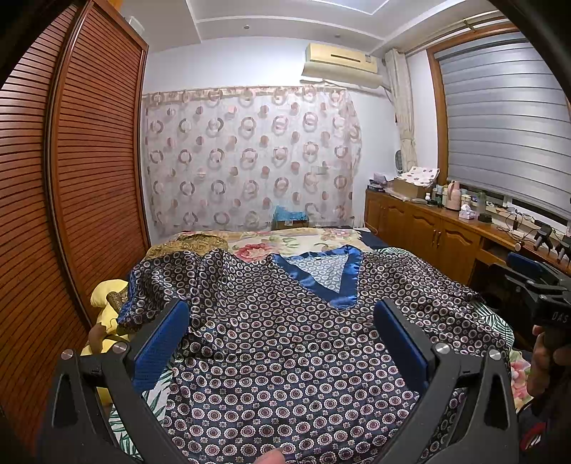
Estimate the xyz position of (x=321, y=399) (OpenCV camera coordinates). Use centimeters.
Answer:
(4.8, 18.0, 20.0)

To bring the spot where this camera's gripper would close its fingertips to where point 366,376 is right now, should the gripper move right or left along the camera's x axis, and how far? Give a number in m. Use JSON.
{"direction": "right", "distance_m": 0.110}

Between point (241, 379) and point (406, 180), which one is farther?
point (406, 180)

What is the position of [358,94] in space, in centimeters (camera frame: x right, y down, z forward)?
(84.7, -155.7, 186.5)

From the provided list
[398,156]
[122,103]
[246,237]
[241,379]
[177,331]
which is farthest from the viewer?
[398,156]

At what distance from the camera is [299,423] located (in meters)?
0.17

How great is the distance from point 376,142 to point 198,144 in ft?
6.06

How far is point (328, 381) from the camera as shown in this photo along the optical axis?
0.22m

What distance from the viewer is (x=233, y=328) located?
30.2 centimetres

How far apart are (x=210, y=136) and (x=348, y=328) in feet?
6.87

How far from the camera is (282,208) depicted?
2.20 metres

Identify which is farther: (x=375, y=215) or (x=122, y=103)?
(x=375, y=215)

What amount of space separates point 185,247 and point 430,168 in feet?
7.00

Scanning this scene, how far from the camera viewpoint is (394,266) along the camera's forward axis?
45.9 cm

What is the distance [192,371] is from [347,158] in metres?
2.27

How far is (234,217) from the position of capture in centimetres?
217.9

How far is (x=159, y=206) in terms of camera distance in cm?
206.2

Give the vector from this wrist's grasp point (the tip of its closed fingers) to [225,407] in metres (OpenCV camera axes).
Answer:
(-0.060, 0.153, 0.061)

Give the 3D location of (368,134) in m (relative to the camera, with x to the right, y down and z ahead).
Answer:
(0.956, -1.138, 2.025)

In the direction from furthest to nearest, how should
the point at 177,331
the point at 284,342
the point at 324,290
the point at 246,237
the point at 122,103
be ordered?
the point at 246,237
the point at 122,103
the point at 324,290
the point at 284,342
the point at 177,331

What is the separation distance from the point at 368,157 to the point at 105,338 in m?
2.48

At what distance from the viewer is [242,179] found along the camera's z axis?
2.07 meters

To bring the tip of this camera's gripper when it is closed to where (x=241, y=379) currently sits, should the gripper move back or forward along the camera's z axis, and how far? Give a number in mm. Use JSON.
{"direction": "forward", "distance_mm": 97}

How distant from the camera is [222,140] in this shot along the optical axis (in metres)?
1.92

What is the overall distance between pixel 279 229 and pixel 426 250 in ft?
4.18

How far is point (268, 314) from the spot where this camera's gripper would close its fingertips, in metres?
0.22

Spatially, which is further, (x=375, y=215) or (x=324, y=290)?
(x=375, y=215)
